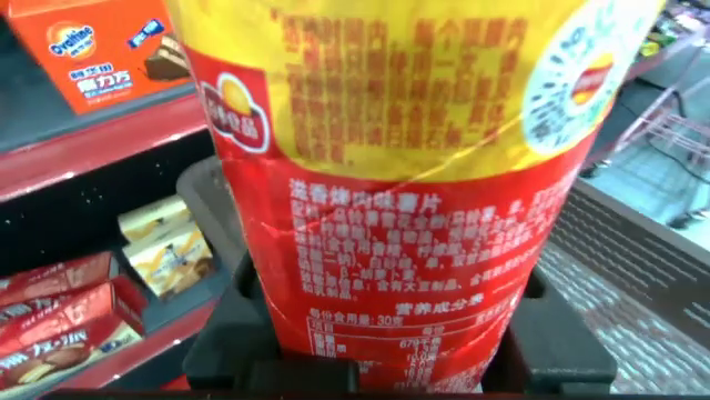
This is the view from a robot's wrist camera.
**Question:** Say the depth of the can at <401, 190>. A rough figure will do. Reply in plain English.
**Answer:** It's roughly 5 centimetres from the lens.

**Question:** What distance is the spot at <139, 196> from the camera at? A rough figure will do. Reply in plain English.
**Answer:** Roughly 69 centimetres from the viewpoint.

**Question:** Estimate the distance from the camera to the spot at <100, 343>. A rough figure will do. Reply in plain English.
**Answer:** Close to 59 centimetres.

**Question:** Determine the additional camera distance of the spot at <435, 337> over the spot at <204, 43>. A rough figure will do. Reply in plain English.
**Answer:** Around 2 centimetres, I think.

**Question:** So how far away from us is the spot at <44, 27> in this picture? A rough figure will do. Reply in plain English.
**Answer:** The depth is 29 centimetres.

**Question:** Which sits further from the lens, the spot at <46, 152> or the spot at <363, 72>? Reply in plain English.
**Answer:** Farther: the spot at <46, 152>

